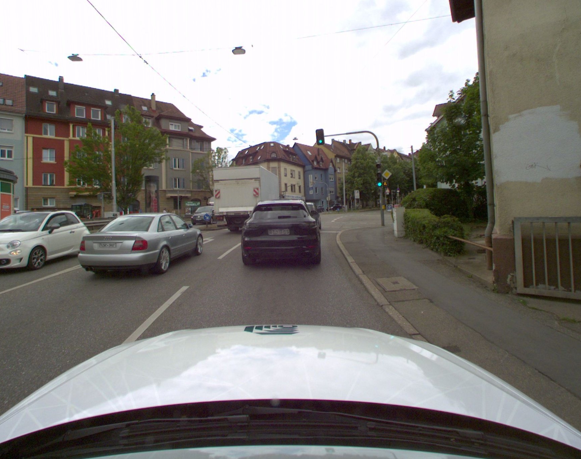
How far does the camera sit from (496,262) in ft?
17.4

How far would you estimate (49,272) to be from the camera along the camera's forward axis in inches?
295

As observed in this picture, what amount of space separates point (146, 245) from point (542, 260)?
6.78m

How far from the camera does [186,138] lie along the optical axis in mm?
52043

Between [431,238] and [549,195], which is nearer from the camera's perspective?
[549,195]

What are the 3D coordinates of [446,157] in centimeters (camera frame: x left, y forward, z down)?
(-681, 1466, -318)

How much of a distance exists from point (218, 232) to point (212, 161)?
3466cm

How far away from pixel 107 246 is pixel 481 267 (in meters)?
7.21

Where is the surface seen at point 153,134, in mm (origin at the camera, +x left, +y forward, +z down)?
(11784, 26306, -7961)

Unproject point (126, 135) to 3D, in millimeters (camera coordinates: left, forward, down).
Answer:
(13705, 25588, -7723)

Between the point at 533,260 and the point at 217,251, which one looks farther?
the point at 217,251

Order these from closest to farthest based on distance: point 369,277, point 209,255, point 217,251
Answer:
point 369,277 → point 209,255 → point 217,251

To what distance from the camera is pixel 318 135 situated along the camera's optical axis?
21.2 m

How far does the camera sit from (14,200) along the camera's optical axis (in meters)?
17.5

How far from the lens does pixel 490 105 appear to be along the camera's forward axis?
530 cm

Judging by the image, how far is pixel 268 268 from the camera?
777 cm

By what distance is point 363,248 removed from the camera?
993 cm

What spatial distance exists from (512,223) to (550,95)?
6.29ft

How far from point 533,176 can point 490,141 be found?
2.53 feet

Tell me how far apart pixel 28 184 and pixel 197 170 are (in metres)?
23.8

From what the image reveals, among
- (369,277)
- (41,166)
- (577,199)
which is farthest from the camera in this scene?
(41,166)

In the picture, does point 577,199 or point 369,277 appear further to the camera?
point 369,277

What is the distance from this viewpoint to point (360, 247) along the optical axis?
10.2m
